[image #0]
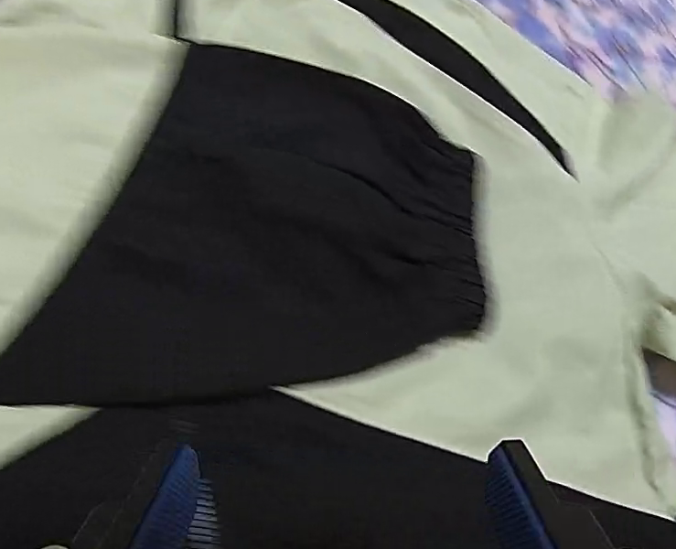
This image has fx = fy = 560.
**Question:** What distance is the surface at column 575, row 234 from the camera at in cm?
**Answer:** Somewhere near 30.5 centimeters.

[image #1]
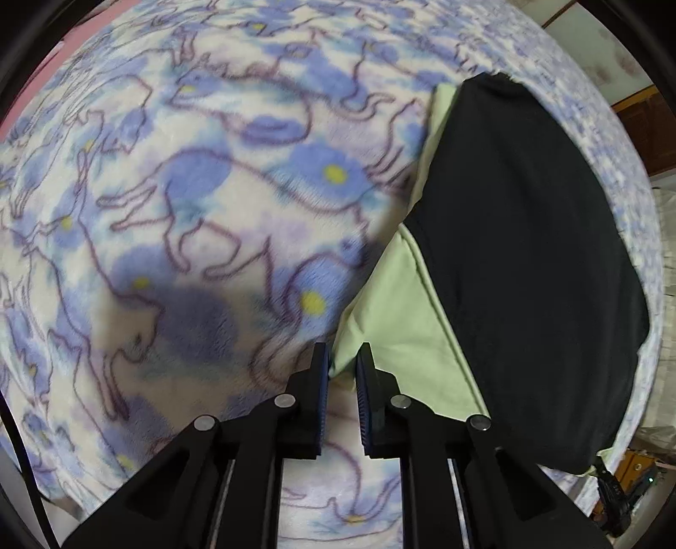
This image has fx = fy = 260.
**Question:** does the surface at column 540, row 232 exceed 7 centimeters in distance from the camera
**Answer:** yes

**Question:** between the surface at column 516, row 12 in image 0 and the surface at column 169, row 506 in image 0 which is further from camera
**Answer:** Farther: the surface at column 516, row 12 in image 0

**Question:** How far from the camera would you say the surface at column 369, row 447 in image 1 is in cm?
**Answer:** The depth is 6.8 centimeters.

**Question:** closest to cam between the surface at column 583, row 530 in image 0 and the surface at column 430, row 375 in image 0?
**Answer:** That's the surface at column 583, row 530 in image 0.

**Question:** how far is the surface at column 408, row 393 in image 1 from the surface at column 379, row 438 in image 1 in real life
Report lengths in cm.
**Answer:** Looks like 6.8 centimeters.

